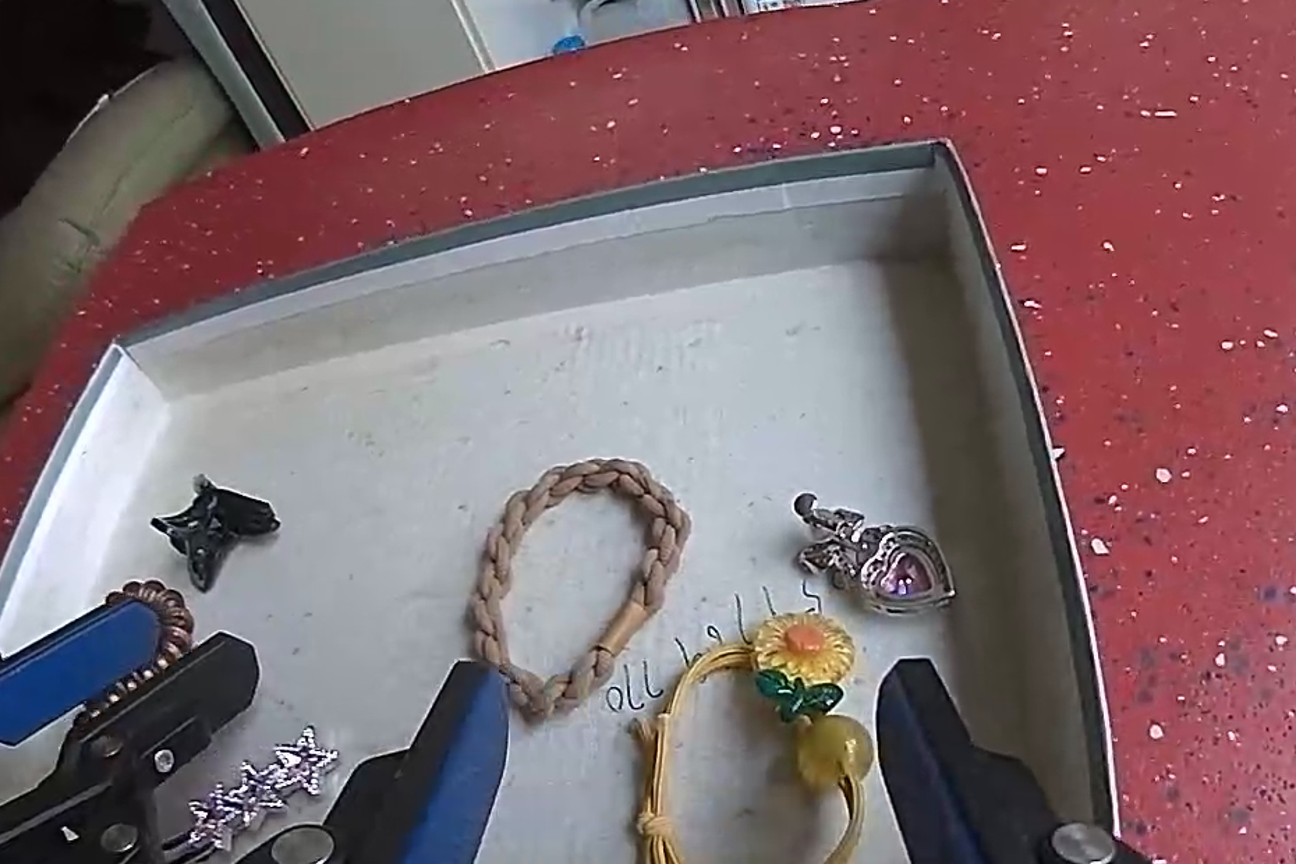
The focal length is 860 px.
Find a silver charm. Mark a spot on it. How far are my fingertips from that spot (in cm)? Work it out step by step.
Where the fingertips would meet: pixel (694, 704), depth ~ 12.9 cm
Silver charm: pixel (892, 569), depth ~ 16.4 cm
Forward = object depth - fingertip depth = 16.4 - 12.9 = 3.5 cm
Right of the fingertips ~ 3.9 cm
Down from the fingertips ~ -1.7 cm
Total distance = sqrt(forward**2 + right**2 + down**2) = sqrt(3.5**2 + 3.9**2 + (-1.7)**2) = 5.5 cm
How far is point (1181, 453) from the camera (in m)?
0.169
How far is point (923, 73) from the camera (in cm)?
28.2
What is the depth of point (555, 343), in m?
0.238
